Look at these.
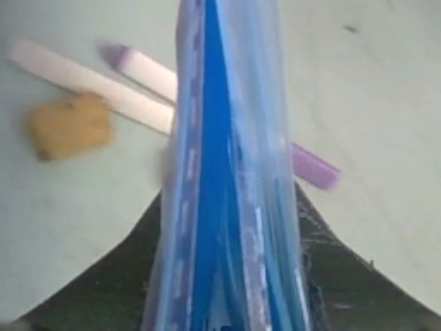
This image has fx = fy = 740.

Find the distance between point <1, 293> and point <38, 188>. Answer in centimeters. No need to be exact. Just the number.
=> 5
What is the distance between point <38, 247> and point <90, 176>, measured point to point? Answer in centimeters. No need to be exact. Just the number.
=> 4
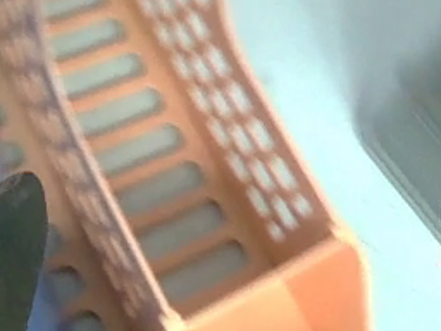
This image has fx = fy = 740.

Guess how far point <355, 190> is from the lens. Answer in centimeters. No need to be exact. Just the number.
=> 41
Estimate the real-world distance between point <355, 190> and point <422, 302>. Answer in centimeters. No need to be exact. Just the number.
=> 7
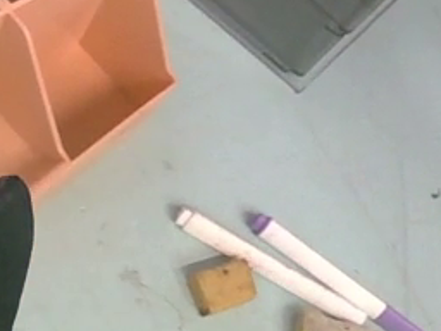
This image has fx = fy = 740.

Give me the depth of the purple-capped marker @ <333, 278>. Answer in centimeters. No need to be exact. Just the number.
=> 43
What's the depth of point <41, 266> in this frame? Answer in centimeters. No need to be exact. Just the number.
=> 36
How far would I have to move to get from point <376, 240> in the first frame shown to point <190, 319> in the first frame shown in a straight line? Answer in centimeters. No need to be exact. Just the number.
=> 29
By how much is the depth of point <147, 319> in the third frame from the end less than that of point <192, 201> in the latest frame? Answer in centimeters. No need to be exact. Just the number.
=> 33
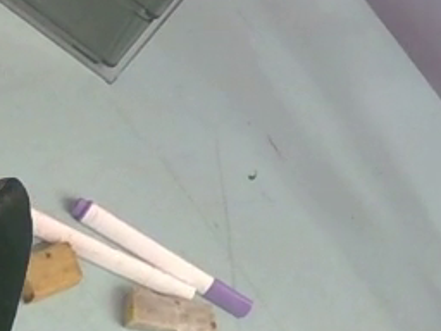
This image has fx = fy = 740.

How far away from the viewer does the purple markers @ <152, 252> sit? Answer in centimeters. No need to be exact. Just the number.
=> 43
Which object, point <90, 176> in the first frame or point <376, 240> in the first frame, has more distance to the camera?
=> point <376, 240> in the first frame
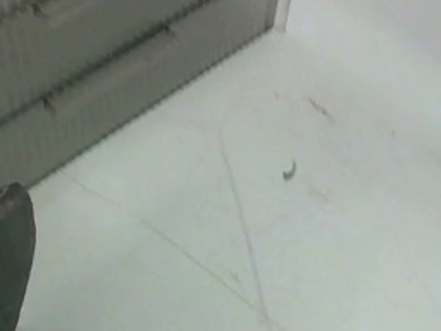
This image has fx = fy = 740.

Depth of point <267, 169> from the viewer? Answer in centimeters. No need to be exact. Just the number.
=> 37
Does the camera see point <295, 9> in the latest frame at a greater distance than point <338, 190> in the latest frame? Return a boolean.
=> True
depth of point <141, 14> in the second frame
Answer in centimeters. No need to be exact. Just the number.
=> 41
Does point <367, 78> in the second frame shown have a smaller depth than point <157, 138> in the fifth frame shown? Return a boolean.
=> False
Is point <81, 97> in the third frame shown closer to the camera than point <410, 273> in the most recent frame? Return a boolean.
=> False
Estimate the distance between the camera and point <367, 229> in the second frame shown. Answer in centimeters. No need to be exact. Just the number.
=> 41
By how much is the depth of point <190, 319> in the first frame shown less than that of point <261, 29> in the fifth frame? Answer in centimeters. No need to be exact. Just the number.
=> 33
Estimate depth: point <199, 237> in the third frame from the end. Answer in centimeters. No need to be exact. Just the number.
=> 40
